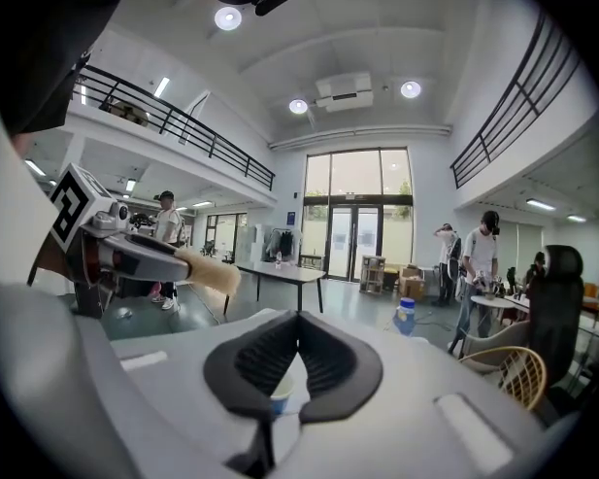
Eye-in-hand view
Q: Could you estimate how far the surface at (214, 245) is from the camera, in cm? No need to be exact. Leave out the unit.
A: 548
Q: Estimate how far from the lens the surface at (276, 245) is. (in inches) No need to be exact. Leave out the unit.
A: 165
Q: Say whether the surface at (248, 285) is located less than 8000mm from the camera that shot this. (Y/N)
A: Y
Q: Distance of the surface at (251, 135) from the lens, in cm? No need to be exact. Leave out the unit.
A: 385
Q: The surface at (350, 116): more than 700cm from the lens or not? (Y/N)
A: N
